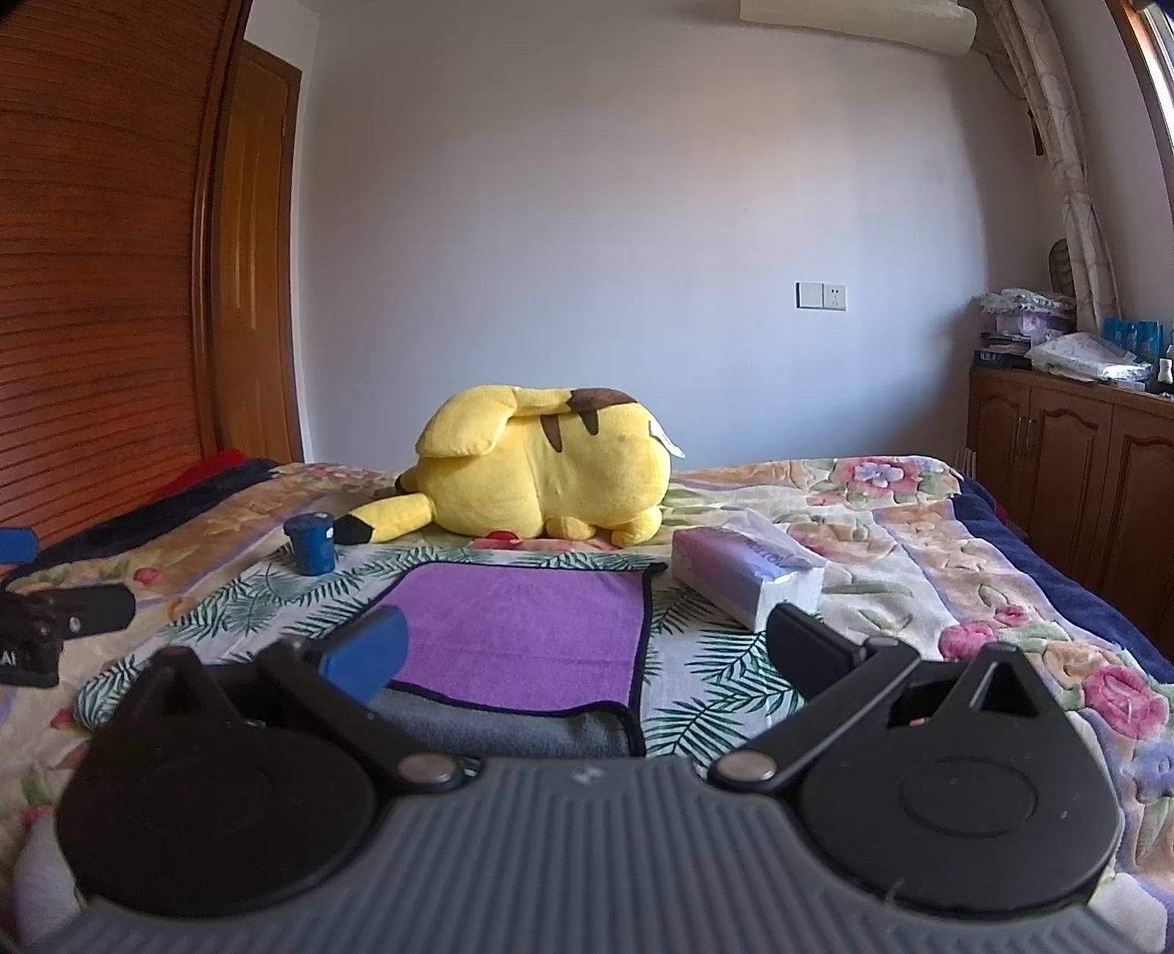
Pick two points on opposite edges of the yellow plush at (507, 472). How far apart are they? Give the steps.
True size ≈ 21.1 cm
Edge pixels: (507, 530), (508, 386)
Size in the image = √((508 - 507)² + (530 - 386)²) = 144 px
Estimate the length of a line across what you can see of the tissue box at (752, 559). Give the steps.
True size ≈ 9.5 cm
Edge pixels: (720, 607), (775, 528)
Size in the image = √((775 - 720)² + (607 - 528)²) = 96 px
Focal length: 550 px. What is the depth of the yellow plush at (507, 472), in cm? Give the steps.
Distance = focal length · true size / size in the image = 550 · 21.1 / 144 = 80.6 cm
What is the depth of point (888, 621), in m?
0.493
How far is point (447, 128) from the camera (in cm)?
157.8
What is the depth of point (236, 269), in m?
1.465
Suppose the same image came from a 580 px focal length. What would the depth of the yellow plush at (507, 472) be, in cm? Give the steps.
Distance = focal length · true size / size in the image = 580 · 21.1 / 144 = 85.0 cm
